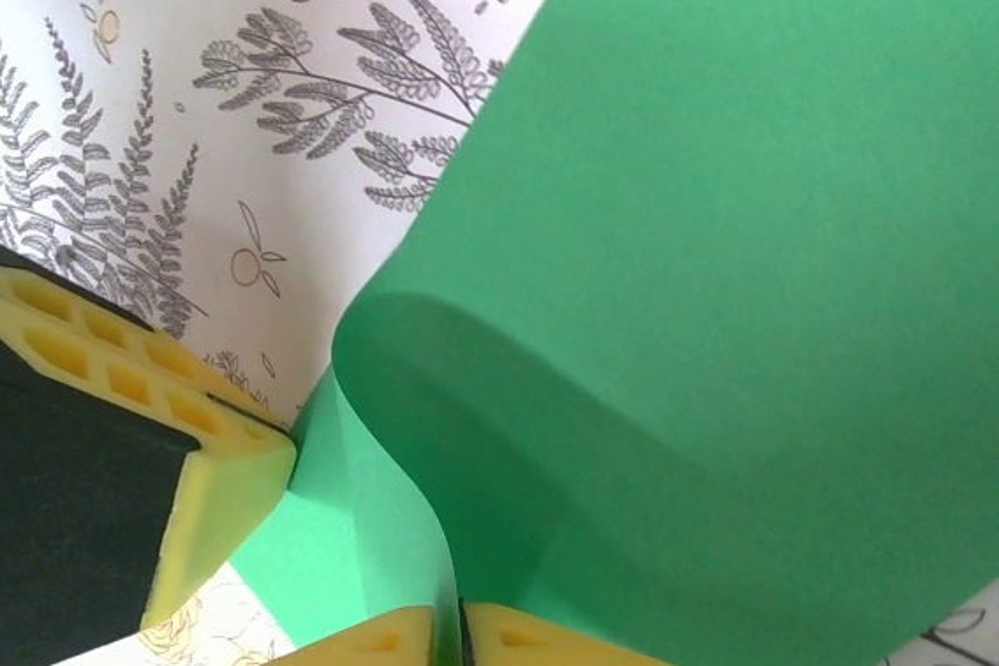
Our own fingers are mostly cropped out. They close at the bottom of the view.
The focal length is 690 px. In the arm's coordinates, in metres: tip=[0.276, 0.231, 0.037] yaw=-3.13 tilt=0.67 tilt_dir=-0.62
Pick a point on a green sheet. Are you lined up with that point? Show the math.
Green sheet: pixel (668, 356)
Where the gripper would land if lowered vertically: (528, 578)
Error right in the image ≈ 0.022 m
Error up in the image ≈ 0.037 m
Image right, in the arm's axes = (cos(yaw), sin(yaw)) = (cos(-3.13), sin(-3.13)) = (-1.000, -0.012)
Image up, in the arm's axes = (-sin(yaw), cos(yaw)) = (0.012, -1.000)
Move = error right × image right + error up × image up = 0.022 × (-1.000, -0.012) + 0.037 × (0.012, -1.000) = (-0.022, -0.037) m
New position = tip + move = (0.276, 0.231) + (-0.022, -0.037) = (0.254, 0.194) m
Distance to move = √((-0.022)² + (-0.037)²) = 0.043 m
Lined up (within 0.02 m)? 0.043 ≥ 0.02, so no
